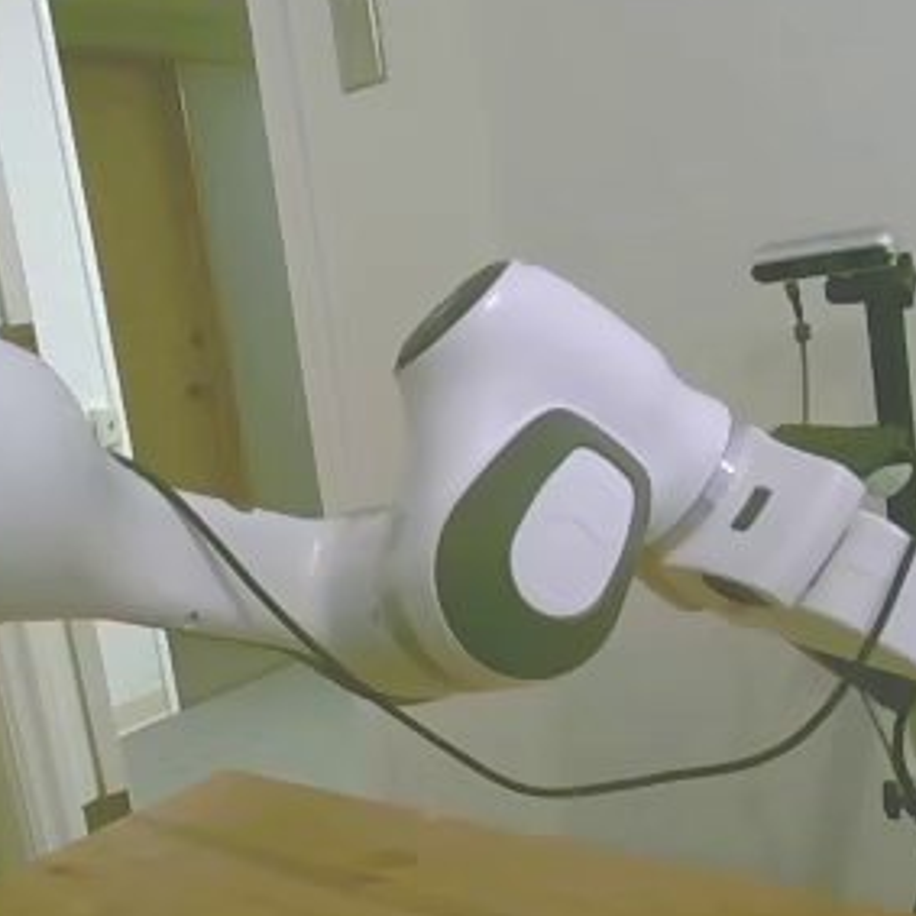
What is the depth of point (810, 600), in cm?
52.6
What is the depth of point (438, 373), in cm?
52.0
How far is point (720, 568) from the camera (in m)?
0.540
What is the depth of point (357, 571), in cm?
56.6
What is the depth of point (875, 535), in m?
0.521
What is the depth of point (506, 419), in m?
0.514
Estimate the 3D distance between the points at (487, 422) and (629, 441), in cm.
6.4
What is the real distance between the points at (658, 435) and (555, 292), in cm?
7.4
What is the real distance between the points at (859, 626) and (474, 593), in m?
0.161
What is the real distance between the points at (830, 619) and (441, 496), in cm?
16.8
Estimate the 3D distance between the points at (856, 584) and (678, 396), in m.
0.110
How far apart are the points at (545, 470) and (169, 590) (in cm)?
17.0
